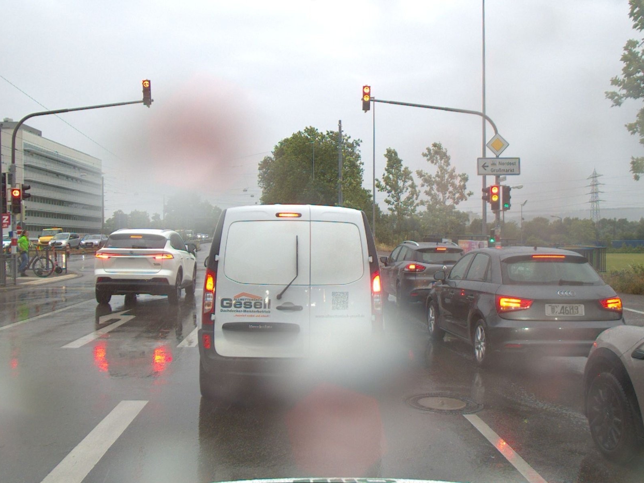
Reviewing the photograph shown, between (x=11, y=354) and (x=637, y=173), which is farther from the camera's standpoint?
(x=11, y=354)

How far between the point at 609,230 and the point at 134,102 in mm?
16999

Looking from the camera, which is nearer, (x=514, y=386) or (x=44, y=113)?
(x=514, y=386)

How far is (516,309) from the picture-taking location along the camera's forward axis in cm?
742

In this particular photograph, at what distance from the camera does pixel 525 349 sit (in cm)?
727

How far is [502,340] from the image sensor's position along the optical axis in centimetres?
738

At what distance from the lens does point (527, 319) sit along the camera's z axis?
733 centimetres

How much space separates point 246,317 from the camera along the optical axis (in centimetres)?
573

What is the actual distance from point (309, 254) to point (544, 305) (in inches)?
121

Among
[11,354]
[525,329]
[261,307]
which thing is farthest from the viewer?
[11,354]

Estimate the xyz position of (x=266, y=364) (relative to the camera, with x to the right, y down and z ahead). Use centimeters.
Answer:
(-49, 102, 566)

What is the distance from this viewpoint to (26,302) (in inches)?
914

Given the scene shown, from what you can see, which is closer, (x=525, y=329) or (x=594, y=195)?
(x=525, y=329)

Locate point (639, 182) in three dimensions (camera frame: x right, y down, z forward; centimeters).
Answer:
(1062, -189, 2191)

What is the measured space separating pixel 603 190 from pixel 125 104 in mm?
16789

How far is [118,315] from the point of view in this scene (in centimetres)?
1251

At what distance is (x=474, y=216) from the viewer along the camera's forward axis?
925 inches

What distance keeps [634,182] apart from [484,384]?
55.9ft

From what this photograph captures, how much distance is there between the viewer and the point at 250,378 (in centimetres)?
562

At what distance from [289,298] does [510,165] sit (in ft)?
62.7

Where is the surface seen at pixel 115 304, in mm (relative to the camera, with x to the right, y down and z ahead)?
(-4454, 1303, 13961)

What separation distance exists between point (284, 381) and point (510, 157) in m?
19.4

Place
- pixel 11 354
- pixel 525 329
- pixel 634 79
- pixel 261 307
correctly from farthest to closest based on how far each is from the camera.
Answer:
pixel 11 354
pixel 634 79
pixel 525 329
pixel 261 307
